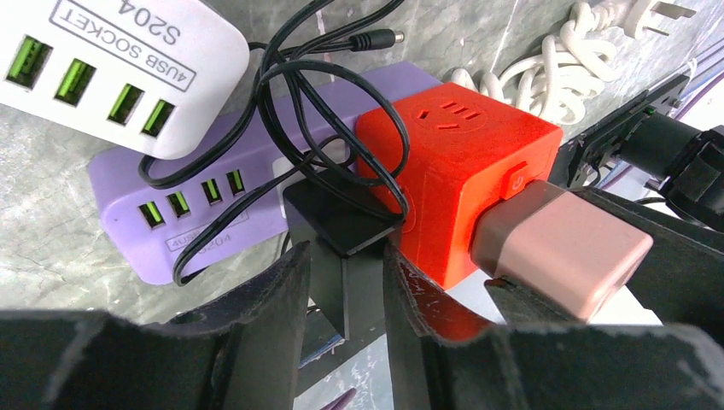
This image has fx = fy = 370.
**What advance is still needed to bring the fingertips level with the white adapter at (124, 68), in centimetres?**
Approximately 1.1 centimetres.

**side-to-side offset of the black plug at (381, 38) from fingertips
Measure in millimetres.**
My estimate is 14 millimetres to the right.

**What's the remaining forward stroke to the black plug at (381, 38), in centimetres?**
Approx. 8.5 centimetres.

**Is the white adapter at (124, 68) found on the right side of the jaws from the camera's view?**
no

